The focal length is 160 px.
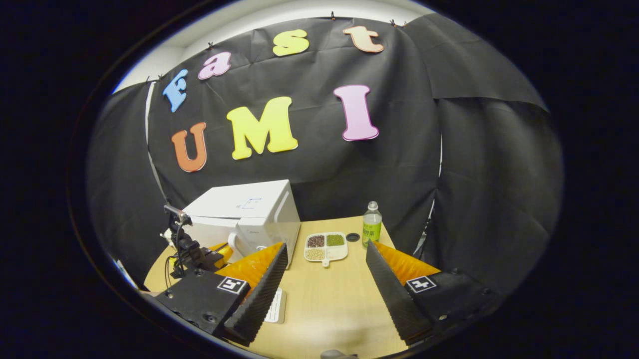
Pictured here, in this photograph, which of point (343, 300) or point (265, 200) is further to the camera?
point (265, 200)

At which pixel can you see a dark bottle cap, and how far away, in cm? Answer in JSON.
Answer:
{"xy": [352, 237], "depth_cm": 60.0}

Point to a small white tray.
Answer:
[276, 305]

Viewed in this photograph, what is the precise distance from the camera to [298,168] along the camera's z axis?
2.527 feet

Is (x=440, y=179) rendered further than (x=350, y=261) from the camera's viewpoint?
Yes

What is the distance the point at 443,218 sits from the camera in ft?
2.369

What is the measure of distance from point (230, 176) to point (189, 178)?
14.36 inches

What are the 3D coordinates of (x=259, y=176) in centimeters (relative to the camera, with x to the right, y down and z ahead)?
(-32.9, -4.2, 79.2)

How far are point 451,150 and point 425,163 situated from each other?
173 mm

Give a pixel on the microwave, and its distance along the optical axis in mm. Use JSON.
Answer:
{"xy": [250, 215], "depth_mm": 408}

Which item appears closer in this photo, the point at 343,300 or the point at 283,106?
the point at 343,300

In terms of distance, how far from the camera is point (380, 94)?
1.967ft

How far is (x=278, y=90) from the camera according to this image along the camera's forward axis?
63.9 cm

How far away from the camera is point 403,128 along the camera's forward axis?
657mm

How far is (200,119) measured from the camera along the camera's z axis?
25.37 inches

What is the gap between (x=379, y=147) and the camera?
0.707m

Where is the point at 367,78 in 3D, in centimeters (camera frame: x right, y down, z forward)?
(21.2, -56.6, 57.5)

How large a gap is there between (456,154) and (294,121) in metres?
0.812

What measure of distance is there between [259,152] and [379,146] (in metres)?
0.591

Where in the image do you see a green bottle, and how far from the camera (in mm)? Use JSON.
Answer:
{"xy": [371, 224], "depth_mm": 459}

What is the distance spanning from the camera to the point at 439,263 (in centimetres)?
72.1
